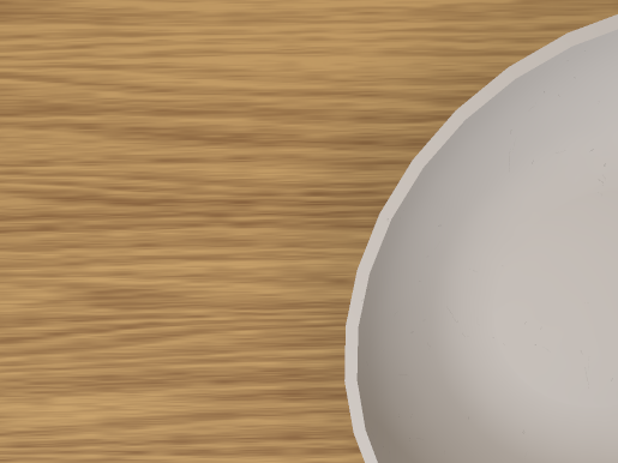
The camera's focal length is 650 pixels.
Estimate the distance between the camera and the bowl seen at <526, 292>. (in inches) 7.5 inches
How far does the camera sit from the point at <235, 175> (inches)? 7.2 inches
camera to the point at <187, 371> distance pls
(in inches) 7.7 inches
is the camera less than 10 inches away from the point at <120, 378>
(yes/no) Yes
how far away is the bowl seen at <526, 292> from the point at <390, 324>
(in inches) 1.8 inches
